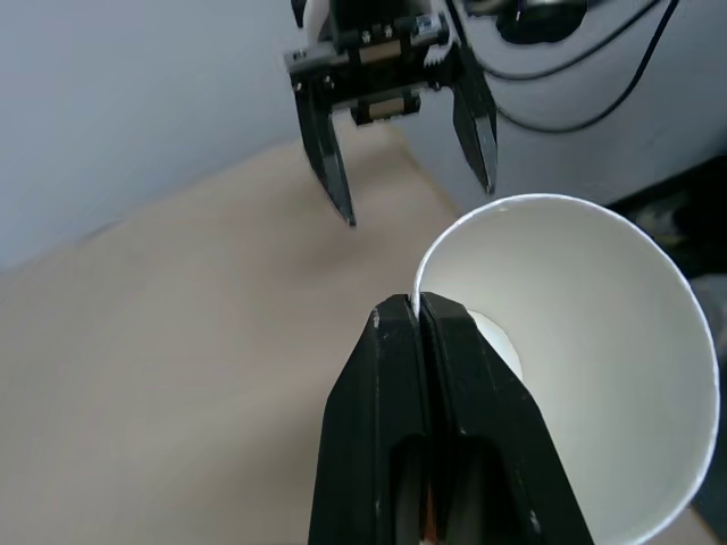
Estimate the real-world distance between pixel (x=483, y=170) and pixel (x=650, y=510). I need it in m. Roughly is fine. 0.15m
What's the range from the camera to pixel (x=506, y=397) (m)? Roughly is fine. 0.06m
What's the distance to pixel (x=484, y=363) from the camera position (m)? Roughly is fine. 0.07m
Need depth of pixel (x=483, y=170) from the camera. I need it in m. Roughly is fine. 0.20m
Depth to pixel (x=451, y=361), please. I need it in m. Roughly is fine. 0.07m
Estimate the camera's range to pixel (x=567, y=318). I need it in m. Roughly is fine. 0.13m
